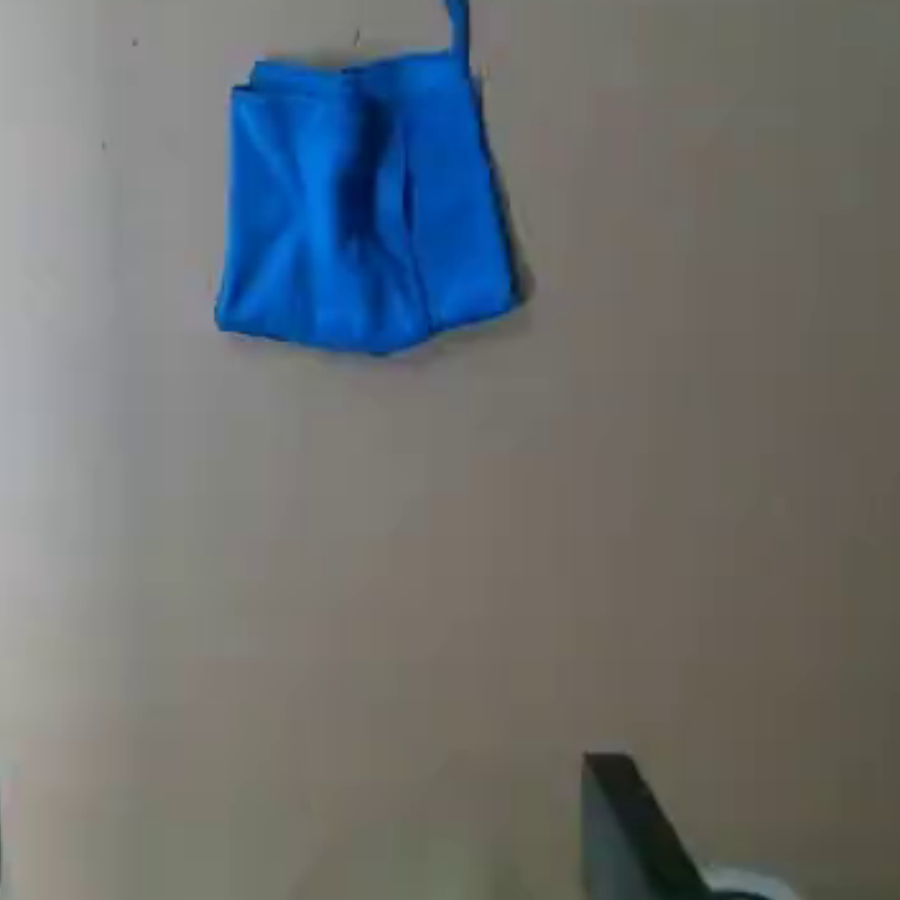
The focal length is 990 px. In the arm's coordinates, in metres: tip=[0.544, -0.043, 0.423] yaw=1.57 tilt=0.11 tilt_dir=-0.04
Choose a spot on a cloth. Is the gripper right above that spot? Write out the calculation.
Cloth: pixel (365, 228)
Going straight down, the gripper lands at: (340, 350)
Offset right in the image ≈ 0.014 m
Offset up in the image ≈ 0.067 m
Image right, in the arm's axes = (cos(yaw), sin(yaw)) = (cos(1.57), sin(1.57)) = (0.001, 1.000)
Image up, in the arm's axes = (-sin(yaw), cos(yaw)) = (-1.000, 0.001)
Move = offset right · image right + offset up · image up = 0.014 · (0.001, 1.000) + 0.067 · (-1.000, 0.001) = (-0.067, 0.014) m
Target = tip + move = (0.544, -0.043) + (-0.067, 0.014) = (0.477, -0.029) m
Distance to move = √((-0.067)² + 0.014²) = 0.068 m
Lined up (within 0.02 m)? 0.068 ≥ 0.02, so no
